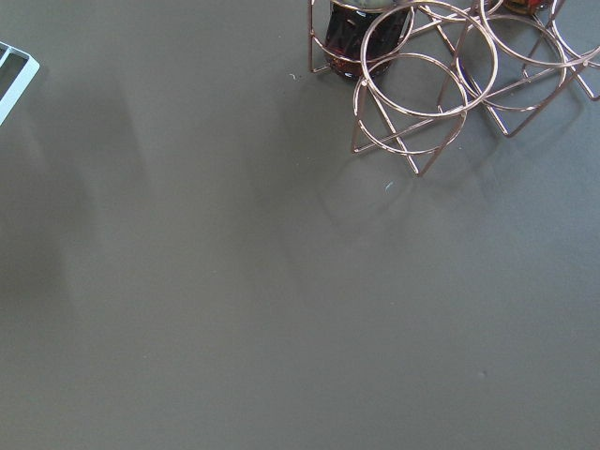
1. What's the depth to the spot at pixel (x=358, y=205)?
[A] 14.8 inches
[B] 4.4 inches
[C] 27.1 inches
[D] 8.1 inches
[A] 14.8 inches
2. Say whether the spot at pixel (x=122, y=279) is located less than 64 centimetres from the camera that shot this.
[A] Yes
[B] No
[A] Yes
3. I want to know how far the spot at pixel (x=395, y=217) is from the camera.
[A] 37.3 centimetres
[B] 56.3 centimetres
[A] 37.3 centimetres
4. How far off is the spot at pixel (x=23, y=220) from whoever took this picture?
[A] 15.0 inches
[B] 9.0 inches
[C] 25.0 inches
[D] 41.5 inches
[A] 15.0 inches
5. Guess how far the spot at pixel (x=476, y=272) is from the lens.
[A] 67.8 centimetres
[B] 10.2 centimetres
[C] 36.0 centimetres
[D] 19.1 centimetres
[C] 36.0 centimetres
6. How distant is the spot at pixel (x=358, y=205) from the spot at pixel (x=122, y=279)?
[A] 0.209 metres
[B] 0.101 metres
[A] 0.209 metres
